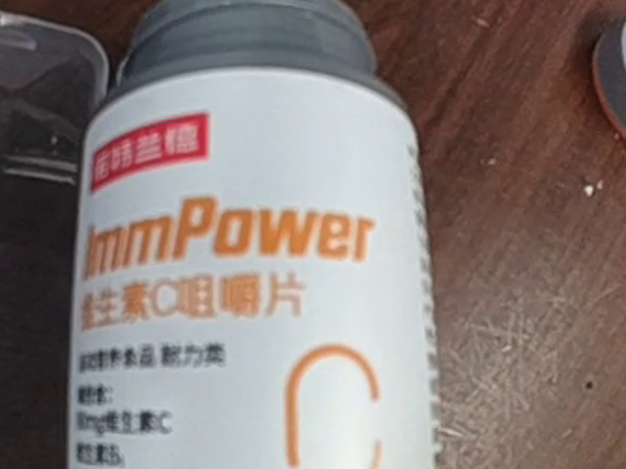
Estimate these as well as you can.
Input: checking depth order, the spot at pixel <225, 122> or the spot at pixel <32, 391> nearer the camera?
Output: The spot at pixel <225, 122>.
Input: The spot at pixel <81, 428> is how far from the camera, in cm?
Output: 7.0 cm.
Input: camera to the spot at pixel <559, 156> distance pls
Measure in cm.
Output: 19.7 cm.
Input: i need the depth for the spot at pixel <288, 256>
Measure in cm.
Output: 6.8 cm.
